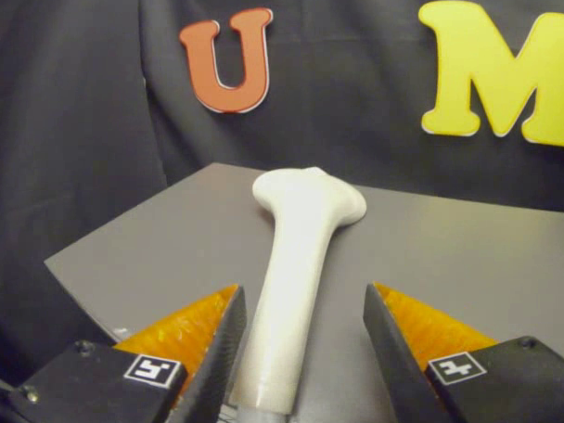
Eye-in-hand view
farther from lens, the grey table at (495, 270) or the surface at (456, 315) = grey table at (495, 270)
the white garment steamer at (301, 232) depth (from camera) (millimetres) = 225
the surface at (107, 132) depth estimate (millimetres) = 696
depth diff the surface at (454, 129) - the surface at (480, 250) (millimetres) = 265
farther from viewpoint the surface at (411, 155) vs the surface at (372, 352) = surface at (411, 155)
